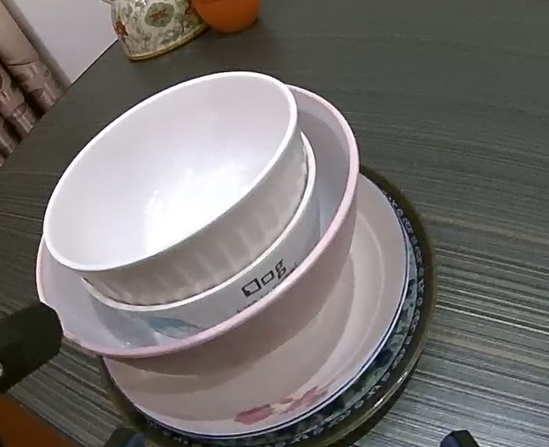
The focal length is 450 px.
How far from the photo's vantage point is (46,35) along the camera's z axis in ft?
2.790

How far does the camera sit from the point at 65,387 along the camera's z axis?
10.44 inches

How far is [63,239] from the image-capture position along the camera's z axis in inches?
6.68

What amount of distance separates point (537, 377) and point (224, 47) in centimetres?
46.6

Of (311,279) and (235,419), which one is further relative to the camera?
(235,419)

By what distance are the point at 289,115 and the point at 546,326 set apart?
0.554 feet

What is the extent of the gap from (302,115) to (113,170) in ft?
0.314

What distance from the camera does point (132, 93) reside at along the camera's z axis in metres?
0.498

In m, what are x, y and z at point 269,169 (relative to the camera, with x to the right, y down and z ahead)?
(-0.002, -0.018, 0.144)

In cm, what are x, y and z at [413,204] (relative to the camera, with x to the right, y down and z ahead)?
(8.8, -1.4, 27.8)

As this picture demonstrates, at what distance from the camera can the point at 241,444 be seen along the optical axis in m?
0.182

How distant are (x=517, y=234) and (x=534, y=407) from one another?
0.107m

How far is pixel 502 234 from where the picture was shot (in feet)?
0.805

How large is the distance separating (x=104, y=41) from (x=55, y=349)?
0.841 m

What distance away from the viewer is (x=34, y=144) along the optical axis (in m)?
0.512

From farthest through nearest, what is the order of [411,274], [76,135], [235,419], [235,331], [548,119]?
[76,135]
[548,119]
[411,274]
[235,419]
[235,331]

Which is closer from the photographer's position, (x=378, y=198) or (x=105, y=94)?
(x=378, y=198)

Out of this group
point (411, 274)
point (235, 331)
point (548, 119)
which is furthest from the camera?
point (548, 119)

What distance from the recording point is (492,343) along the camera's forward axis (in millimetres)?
206

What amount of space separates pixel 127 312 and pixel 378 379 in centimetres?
11.2

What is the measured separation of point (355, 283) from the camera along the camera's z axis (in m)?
0.232

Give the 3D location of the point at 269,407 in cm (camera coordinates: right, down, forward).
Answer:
(-0.3, 8.2, 19.1)

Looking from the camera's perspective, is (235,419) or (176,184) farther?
(176,184)
